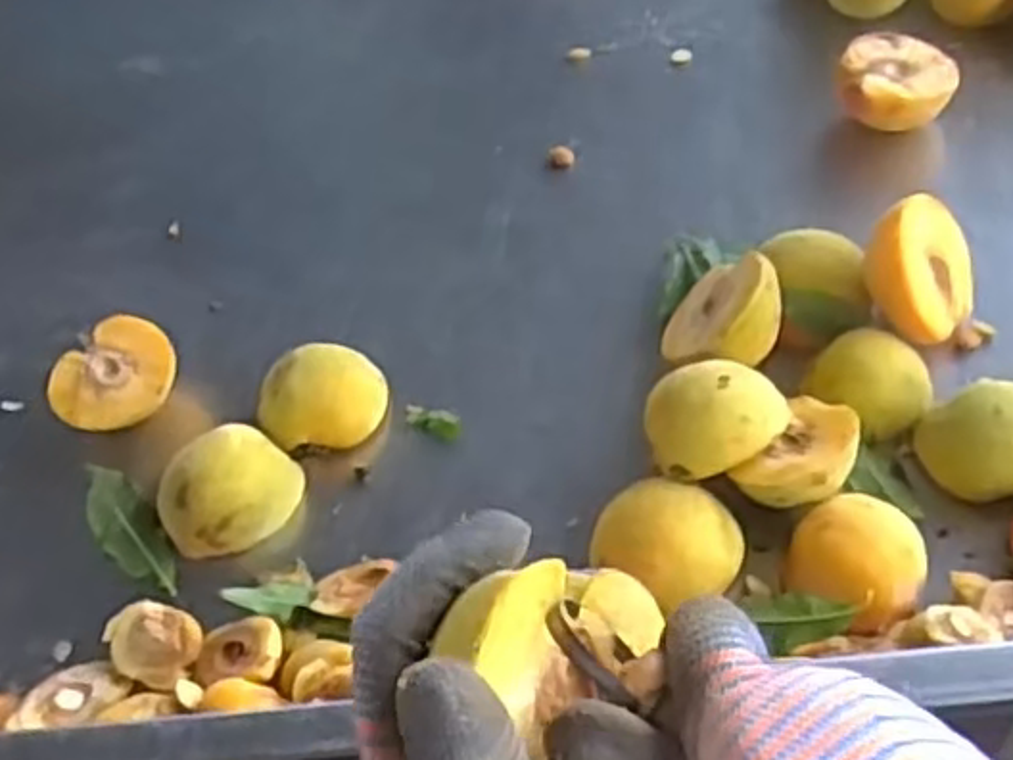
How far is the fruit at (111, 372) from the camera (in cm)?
57.1
